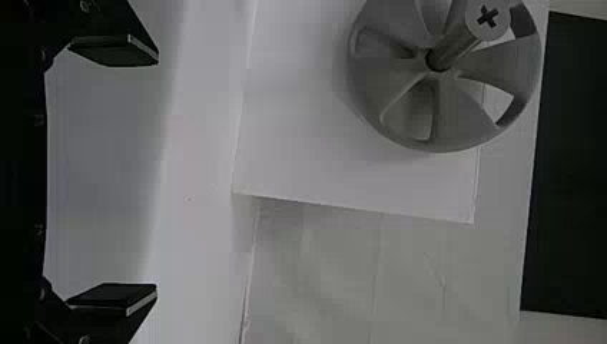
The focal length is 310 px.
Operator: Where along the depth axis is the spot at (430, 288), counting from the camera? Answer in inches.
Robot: approx. 43.3 inches
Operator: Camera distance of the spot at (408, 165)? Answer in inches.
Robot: approx. 19.9 inches
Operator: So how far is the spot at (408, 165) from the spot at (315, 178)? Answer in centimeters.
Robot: approx. 15.4 centimeters
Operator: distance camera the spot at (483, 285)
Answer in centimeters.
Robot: approx. 111.5 centimeters
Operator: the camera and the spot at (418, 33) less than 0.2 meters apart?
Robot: no
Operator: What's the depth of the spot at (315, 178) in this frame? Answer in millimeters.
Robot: approx. 498 millimeters
